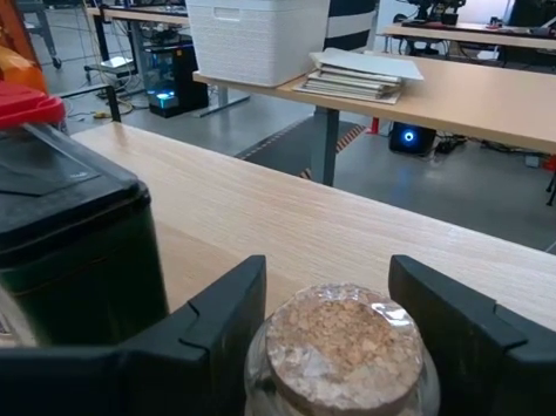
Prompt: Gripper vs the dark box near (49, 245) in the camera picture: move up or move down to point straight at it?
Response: Up.

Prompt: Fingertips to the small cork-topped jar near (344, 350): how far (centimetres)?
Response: 4.0 centimetres.

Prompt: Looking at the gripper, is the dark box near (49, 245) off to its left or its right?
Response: Left.

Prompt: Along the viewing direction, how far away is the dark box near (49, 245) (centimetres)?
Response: 6.5 centimetres.

